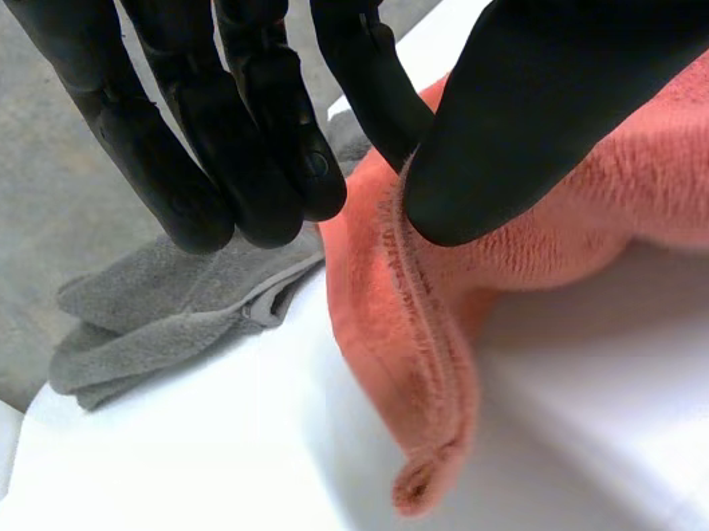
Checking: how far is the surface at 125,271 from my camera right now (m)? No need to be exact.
Roughly 0.39 m.
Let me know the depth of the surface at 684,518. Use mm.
Roughly 159 mm.
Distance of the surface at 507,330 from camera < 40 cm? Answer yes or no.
Yes.
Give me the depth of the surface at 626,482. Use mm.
Roughly 173 mm.
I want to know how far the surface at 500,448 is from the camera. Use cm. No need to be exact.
Roughly 21 cm.
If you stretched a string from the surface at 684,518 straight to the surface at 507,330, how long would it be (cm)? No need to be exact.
Roughly 9 cm.
